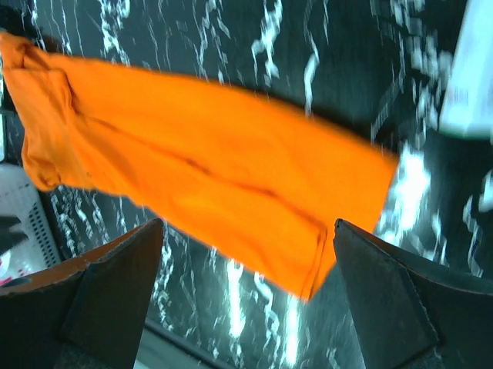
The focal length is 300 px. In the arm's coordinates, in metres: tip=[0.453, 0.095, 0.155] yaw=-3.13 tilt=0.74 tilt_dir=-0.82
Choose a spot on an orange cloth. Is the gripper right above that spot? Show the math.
Orange cloth: pixel (256, 177)
Where the gripper would land: (332, 161)
Error right in the image ≈ -0.079 m
Error up in the image ≈ -0.028 m
Image right, in the arm's axes = (cos(yaw), sin(yaw)) = (cos(-3.13), sin(-3.13)) = (-1.000, -0.012)
Image up, in the arm's axes = (-sin(yaw), cos(yaw)) = (0.012, -1.000)
Move = error right * image right + error up * image up = -0.079 * (-1.000, -0.012) + (-0.028) * (0.012, -1.000) = (0.079, 0.029) m
Target = tip + move = (0.453, 0.095) + (0.079, 0.029) = (0.532, 0.124) m
Distance to move = sqrt(0.079^2 + 0.029^2) = 0.084 m
Lined up (within 0.02 m)? 0.084 >= 0.02, so no
